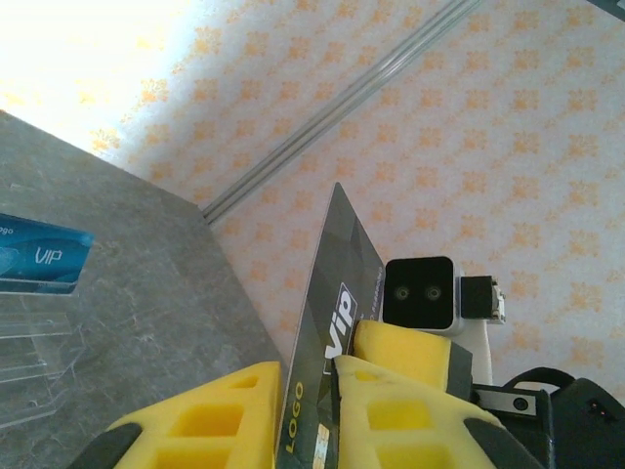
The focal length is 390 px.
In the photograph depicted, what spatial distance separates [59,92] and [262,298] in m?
0.552

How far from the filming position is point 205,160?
0.848 meters

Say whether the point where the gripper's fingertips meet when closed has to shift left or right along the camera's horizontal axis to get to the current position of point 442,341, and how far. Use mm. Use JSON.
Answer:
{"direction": "right", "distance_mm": 46}

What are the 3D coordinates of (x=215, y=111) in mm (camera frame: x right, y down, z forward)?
(-183, -244, 757)

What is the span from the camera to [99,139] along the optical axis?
2.184 ft

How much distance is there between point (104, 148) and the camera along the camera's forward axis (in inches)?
26.87

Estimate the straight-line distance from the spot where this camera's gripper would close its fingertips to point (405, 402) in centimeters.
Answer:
2.9

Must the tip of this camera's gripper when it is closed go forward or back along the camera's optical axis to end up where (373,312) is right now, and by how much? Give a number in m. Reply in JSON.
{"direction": "forward", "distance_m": 0.050}

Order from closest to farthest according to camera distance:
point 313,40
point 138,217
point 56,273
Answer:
point 56,273 → point 138,217 → point 313,40

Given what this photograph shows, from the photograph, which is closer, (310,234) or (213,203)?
(310,234)

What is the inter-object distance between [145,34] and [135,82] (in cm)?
8.1

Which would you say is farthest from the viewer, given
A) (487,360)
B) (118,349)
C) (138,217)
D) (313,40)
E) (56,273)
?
(313,40)

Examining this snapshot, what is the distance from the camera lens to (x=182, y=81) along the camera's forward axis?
667 mm

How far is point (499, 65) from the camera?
81.1 centimetres

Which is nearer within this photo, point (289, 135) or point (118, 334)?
point (118, 334)

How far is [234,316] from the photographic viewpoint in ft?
2.407

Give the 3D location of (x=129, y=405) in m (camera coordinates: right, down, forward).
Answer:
(-0.186, 0.177, 0.398)

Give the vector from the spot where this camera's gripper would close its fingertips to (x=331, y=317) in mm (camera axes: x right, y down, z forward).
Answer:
(6, -11, 17)

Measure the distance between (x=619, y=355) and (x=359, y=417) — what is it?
77.5 centimetres

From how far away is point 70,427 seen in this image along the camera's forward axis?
1.089ft

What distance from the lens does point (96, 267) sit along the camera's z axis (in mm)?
494

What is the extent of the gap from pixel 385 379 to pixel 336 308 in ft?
0.127

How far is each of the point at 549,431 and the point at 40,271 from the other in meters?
0.350

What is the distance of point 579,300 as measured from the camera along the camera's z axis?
66.3cm

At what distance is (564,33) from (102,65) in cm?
87.1

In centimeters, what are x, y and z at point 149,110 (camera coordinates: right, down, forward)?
(-28.0, -22.1, 67.8)

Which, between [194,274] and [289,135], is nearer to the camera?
[194,274]
